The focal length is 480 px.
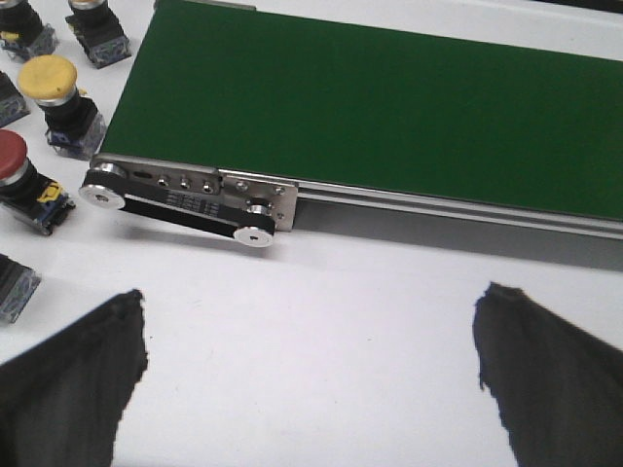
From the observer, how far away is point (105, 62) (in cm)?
42.3

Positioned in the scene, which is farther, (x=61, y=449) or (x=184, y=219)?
(x=184, y=219)

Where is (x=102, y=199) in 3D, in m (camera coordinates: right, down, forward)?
(-0.132, -0.008, 0.302)

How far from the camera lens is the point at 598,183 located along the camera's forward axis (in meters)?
0.319

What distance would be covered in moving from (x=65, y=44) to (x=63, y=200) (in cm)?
17.6

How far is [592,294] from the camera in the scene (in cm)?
35.8

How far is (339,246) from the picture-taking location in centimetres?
36.1

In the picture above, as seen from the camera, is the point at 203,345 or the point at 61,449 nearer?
the point at 61,449

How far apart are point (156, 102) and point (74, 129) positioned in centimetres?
7.7

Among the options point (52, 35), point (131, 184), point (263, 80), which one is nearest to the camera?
point (131, 184)

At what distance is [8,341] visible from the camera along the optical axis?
0.312m

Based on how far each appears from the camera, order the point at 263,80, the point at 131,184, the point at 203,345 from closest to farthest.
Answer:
the point at 131,184 < the point at 203,345 < the point at 263,80

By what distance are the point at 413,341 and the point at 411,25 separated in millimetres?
313

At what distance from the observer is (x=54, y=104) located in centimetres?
32.9

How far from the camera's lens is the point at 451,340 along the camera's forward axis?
33.4cm

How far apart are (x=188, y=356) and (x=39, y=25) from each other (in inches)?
12.00

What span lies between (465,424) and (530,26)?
15.45 inches

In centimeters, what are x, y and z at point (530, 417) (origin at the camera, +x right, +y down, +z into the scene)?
(3.8, 3.6, 8.5)

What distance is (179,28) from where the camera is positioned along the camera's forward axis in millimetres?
359

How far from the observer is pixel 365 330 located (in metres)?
0.332

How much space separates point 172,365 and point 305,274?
0.352ft

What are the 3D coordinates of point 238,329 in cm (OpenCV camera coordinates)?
(-5.0, 8.0, 32.6)

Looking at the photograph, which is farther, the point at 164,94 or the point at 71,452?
the point at 164,94
